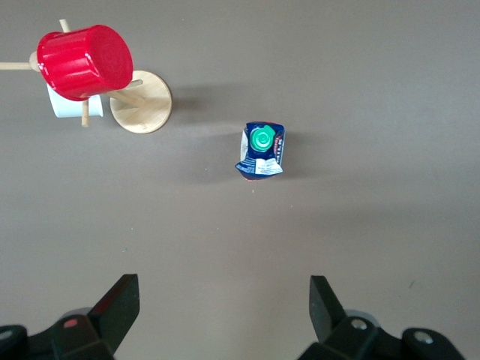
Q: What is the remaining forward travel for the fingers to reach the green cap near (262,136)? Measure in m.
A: 0.250 metres
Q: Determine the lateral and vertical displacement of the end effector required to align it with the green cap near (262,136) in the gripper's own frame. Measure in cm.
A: 3.8 centimetres right; 10.5 centimetres up
